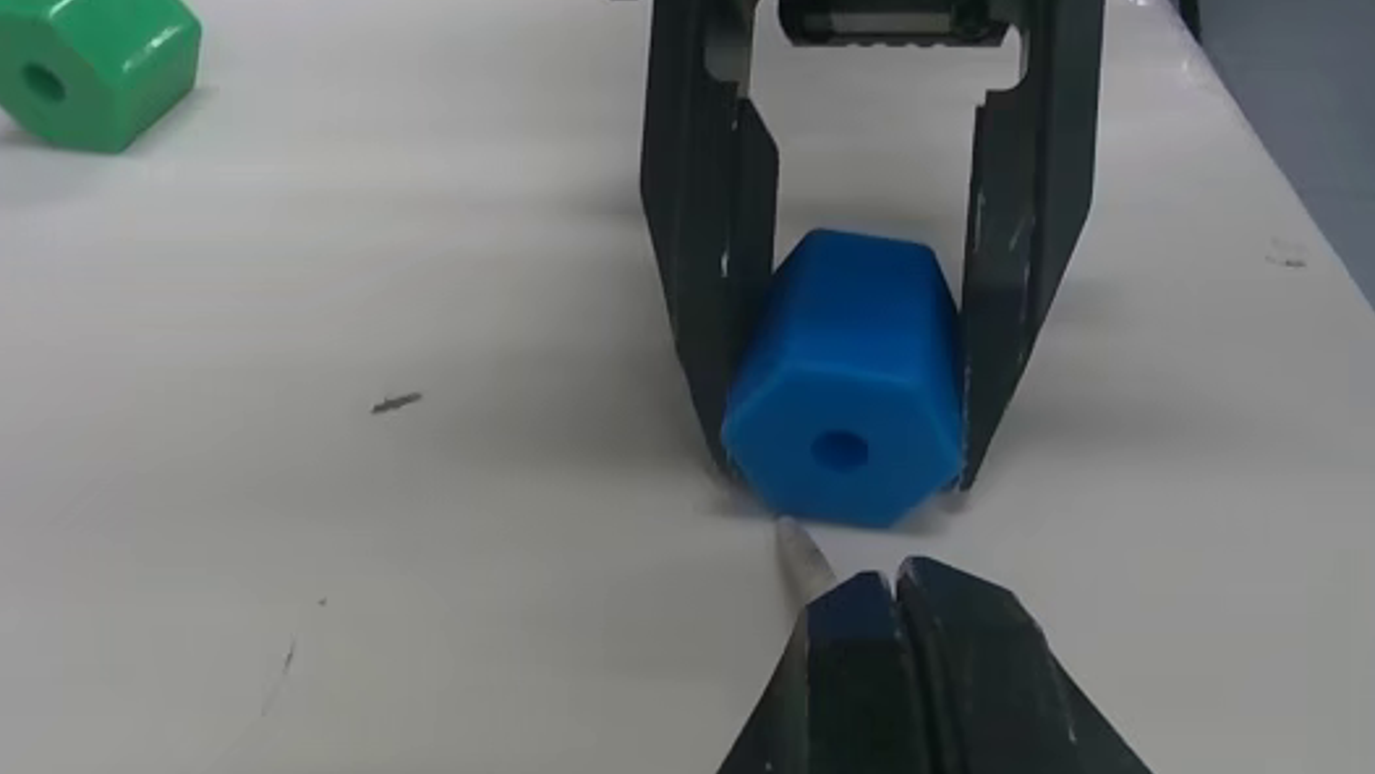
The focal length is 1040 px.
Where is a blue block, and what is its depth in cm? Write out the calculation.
Pixel: (843, 417)
Edges: (832, 518), (870, 238)
Apparent span = sqrt((870 - 832)^2 + (518 - 238)^2) = 283 px
Real span: about 3.8 cm
Distance from the camera = focal length * real span / apparent span = 1040 * 3.8 / 283 = 14.0 cm
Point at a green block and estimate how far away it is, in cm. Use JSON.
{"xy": [82, 37], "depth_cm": 19.0}
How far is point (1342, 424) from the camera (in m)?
0.16
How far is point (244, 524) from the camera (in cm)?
14.4
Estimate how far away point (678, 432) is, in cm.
15.8
